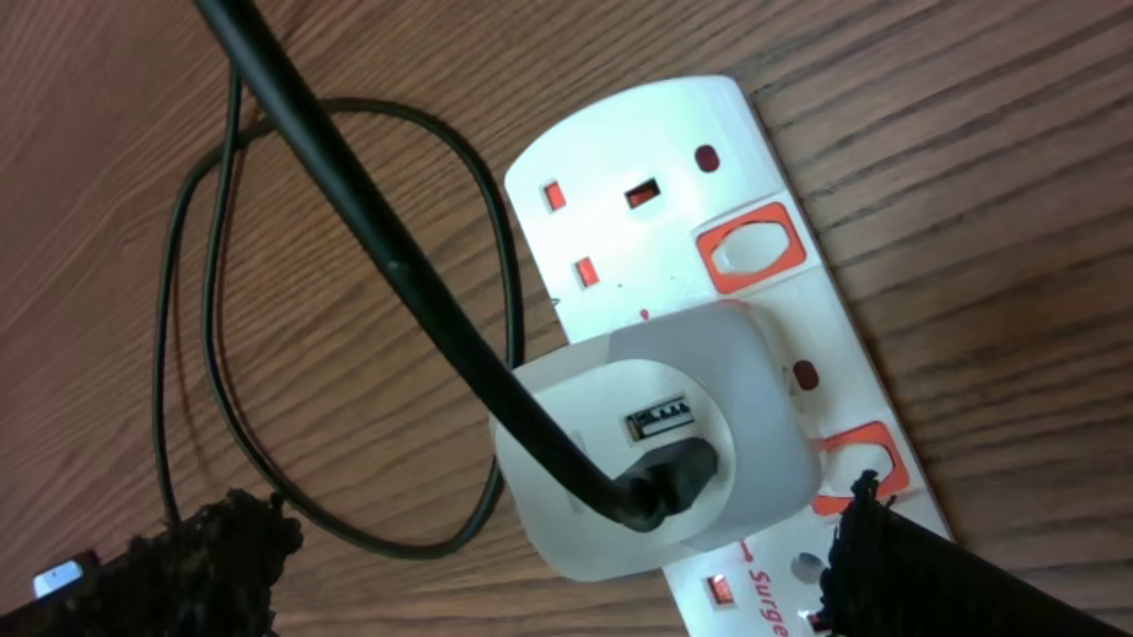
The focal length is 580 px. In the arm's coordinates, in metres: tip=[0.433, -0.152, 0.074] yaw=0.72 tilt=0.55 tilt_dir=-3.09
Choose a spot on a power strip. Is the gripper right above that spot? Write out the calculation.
Power strip: at (666, 230)
Where the gripper would land: (611, 479)
Gap right in the picture ~ 0.001 m
Gap up in the picture ~ 0.051 m
Picture right, in the arm's axes = (cos(yaw), sin(yaw)) = (cos(0.72), sin(0.72)) = (0.752, 0.659)
Picture up, in the arm's axes = (-sin(yaw), cos(yaw)) = (-0.659, 0.752)
Move = gap right * picture right + gap up * picture up = 0.001 * (0.752, 0.659) + 0.051 * (-0.659, 0.752) = (-0.033, 0.039) m
New position = tip + move = (0.433, -0.152) + (-0.033, 0.039) = (0.400, -0.113) m
Length of the move = sqrt((-0.033)**2 + 0.039**2) = 0.051 m
Lined up (within 0.02 m)? 0.051 >= 0.02, so no
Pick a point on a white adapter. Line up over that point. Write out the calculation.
White adapter: at (675, 379)
Where the gripper would land: (611, 479)
Gap right in the picture ~ 0.013 m
Gap up in the picture ~ 0.022 m
Picture right, in the arm's axes = (cos(yaw), sin(yaw)) = (cos(0.72), sin(0.72)) = (0.752, 0.659)
Picture up, in the arm's axes = (-sin(yaw), cos(yaw)) = (-0.659, 0.752)
Move = gap right * picture right + gap up * picture up = 0.013 * (0.752, 0.659) + 0.022 * (-0.659, 0.752) = (-0.005, 0.025) m
New position = tip + move = (0.433, -0.152) + (-0.005, 0.025) = (0.428, -0.127) m
Length of the move = sqrt((-0.005)**2 + 0.025**2) = 0.025 m
Lined up before the move (within 0.02 m)? 0.025 >= 0.02, so no
